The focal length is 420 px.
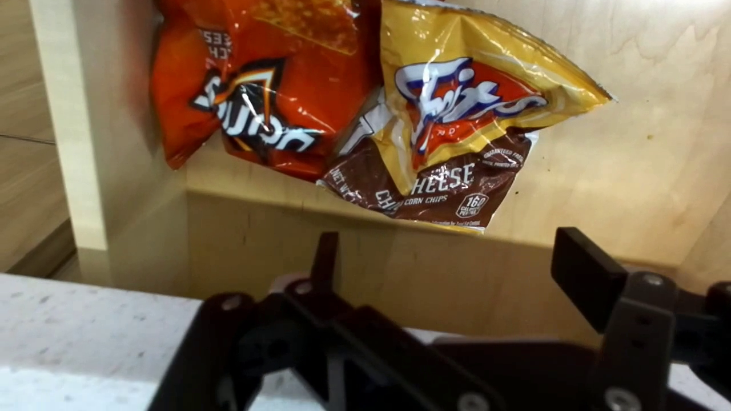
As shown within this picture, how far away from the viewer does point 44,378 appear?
0.398 feet

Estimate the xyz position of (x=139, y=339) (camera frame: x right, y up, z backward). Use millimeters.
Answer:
(-72, -42, -132)

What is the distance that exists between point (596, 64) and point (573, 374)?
188mm

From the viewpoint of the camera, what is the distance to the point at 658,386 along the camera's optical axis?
0.073 meters

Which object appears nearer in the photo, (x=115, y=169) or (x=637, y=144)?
(x=115, y=169)

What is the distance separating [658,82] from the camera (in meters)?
0.222

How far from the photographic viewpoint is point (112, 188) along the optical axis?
0.177 meters

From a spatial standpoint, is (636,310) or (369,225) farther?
(369,225)

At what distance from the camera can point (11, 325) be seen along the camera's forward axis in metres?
0.128

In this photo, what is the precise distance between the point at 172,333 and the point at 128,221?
8.3 centimetres

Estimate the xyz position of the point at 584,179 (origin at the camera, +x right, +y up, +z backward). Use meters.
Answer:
(0.128, 0.015, -0.249)

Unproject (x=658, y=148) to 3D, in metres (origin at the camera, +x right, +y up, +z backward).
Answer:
(0.165, 0.033, -0.238)

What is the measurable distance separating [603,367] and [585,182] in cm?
19.7

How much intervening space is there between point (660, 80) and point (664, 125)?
0.085 feet

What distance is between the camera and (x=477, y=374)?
87mm

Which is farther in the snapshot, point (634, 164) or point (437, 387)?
point (634, 164)

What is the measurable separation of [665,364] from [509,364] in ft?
0.095

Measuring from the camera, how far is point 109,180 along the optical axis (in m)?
0.174

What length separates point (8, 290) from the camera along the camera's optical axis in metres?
0.138

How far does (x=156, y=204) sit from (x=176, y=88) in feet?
0.223

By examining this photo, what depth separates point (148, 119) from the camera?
0.641 ft

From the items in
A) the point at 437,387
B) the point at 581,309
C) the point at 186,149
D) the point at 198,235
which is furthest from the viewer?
the point at 198,235

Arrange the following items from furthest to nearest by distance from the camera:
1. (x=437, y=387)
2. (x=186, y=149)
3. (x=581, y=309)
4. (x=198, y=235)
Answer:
(x=198, y=235) > (x=186, y=149) > (x=581, y=309) > (x=437, y=387)
